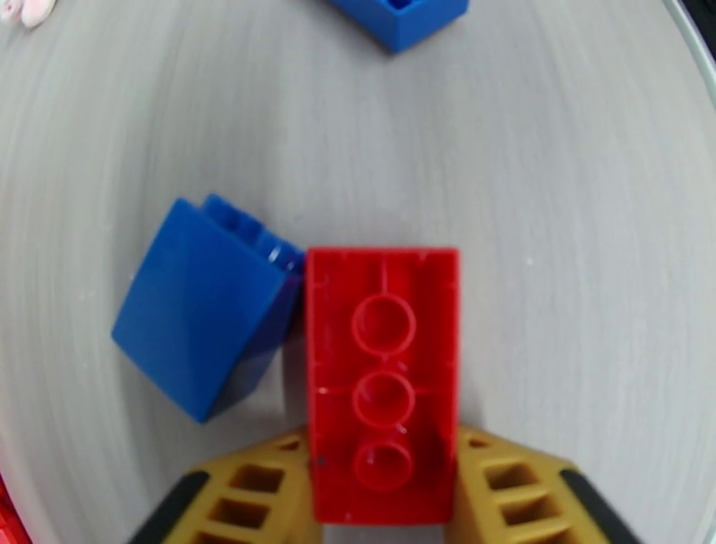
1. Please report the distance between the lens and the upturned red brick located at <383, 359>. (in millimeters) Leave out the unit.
75
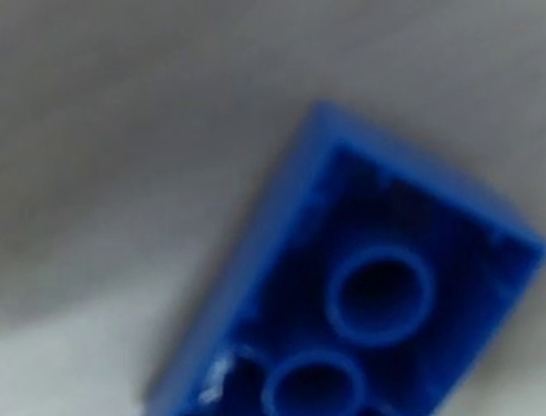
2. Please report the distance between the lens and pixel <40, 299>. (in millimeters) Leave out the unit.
105
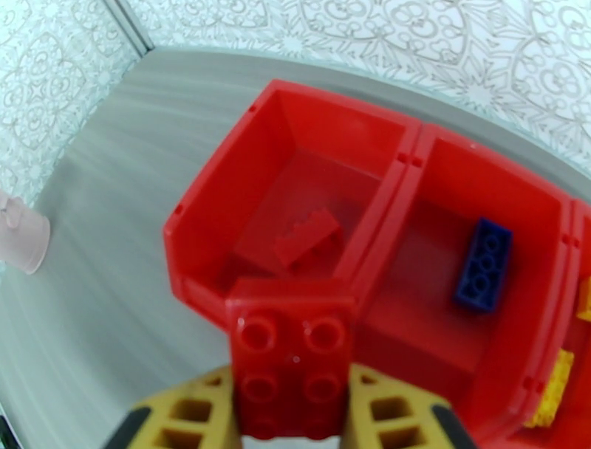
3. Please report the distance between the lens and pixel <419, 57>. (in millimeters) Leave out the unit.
274
